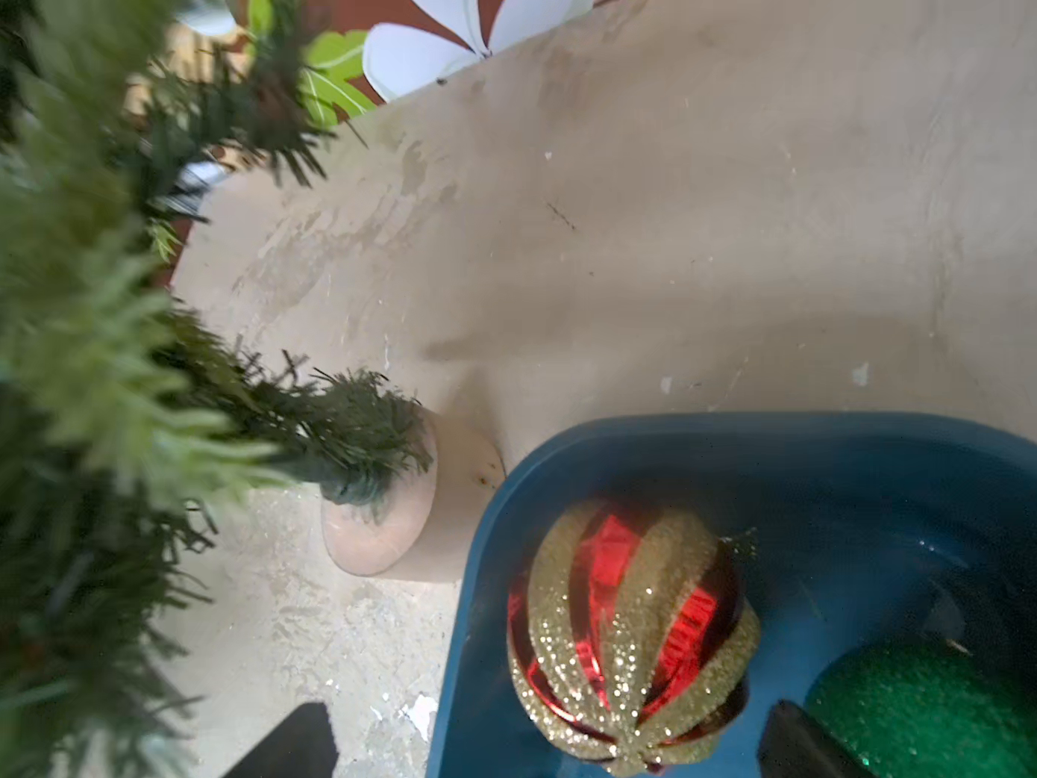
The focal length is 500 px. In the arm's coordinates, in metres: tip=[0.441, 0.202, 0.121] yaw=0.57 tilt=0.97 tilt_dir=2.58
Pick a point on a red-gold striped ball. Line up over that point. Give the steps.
Red-gold striped ball: pixel (629, 643)
Spot straight below the gripper: (614, 719)
Gap right in the picture: about 0.005 m
Gap up in the picture: about 0.016 m
Picture right, in the arm's axes = (cos(yaw), sin(yaw)) = (cos(0.57), sin(0.57)) = (0.842, 0.540)
Picture up, in the arm's axes = (-sin(yaw), cos(yaw)) = (-0.540, 0.842)
Move = gap right * picture right + gap up * picture up = 0.005 * (0.842, 0.540) + 0.016 * (-0.540, 0.842) = (-0.004, 0.016) m
Goal = tip + move = (0.441, 0.202) + (-0.004, 0.016) = (0.437, 0.218) m
Distance to move = sqrt((-0.004)^2 + 0.016^2) = 0.016 m
Lined up before the move (within 0.02 m)? 0.016 < 0.02, so yes
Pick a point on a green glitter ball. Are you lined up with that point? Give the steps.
Green glitter ball: pixel (954, 752)
Spot straight below the gripper: (614, 719)
Gap right in the picture: about 0.067 m
Gap up in the picture: about -0.004 m
Picture right, in the arm's axes = (cos(yaw), sin(yaw)) = (cos(0.57), sin(0.57)) = (0.842, 0.540)
Picture up, in the arm's axes = (-sin(yaw), cos(yaw)) = (-0.540, 0.842)
Move = gap right * picture right + gap up * picture up = 0.067 * (0.842, 0.540) + (-0.004) * (-0.540, 0.842) = (0.059, 0.033) m
Goal = tip + move = (0.441, 0.202) + (0.059, 0.033) = (0.500, 0.235) m
Distance to move = sqrt(0.059^2 + 0.033^2) = 0.068 m
Lined up (within 0.02 m)? 0.068 >= 0.02, so no
